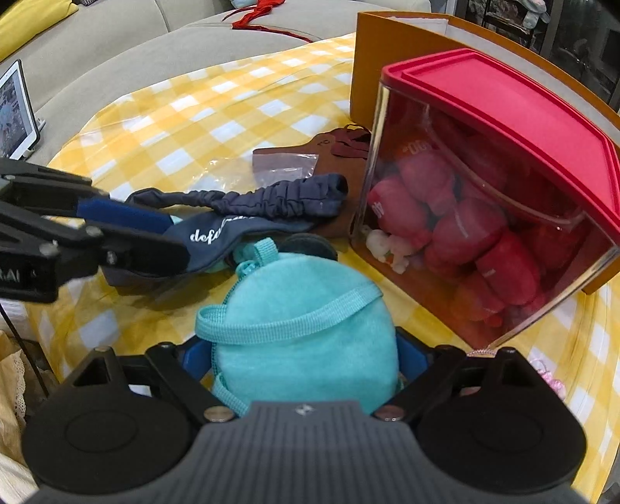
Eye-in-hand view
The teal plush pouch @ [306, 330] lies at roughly 10 cm from the camera.
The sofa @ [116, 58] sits 51 cm from the camera.
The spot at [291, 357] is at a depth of 10 cm.
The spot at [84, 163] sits 23 cm from the camera.
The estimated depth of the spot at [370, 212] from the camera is 15 cm.
